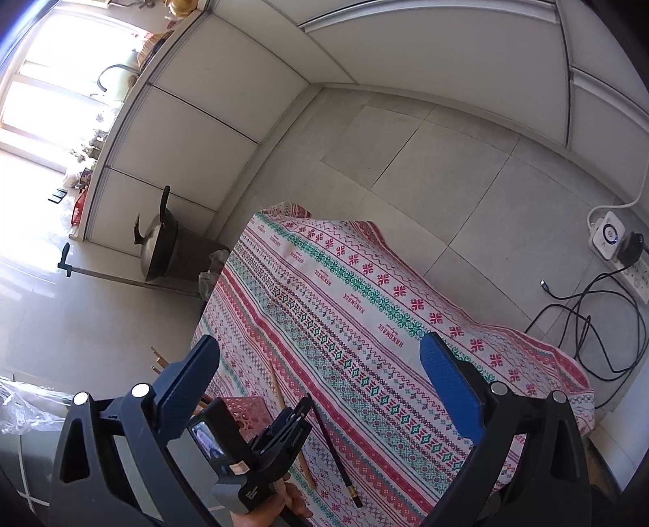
Input: Estimate how far from the lens the surface at (264, 345) is.
Output: 42.6 cm.
Input: Estimate how far from the lens the tablecloth @ (365, 324) is.
Output: 31.0 cm.
Input: Estimate how far from the lens the surface at (361, 400) is.
Output: 28.2 cm.
Input: Estimate how far from the lens the surface at (443, 136) is.
Output: 56.9 cm.
Input: Estimate how far from the lens the surface at (151, 266) is.
Output: 83.4 cm.
Input: Estimate how far from the lens the surface at (332, 59) is.
Output: 63.9 cm.
Input: Give the depth of the surface at (197, 139) relative to the camera.
Output: 90.6 cm.
